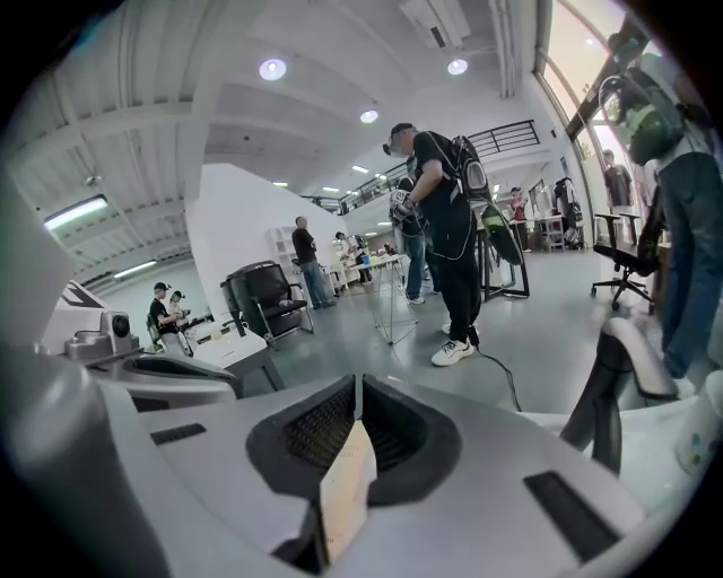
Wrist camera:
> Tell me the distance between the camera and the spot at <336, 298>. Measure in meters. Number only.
3.81
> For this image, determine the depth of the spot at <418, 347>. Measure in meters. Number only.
1.20
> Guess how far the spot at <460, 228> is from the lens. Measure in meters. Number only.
0.79
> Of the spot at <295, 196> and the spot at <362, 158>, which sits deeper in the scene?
spot at <362, 158>
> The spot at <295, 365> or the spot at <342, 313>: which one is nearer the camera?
spot at <295, 365>
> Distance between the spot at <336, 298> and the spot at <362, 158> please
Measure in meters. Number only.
5.98
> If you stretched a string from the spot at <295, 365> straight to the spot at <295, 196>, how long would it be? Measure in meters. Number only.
4.12
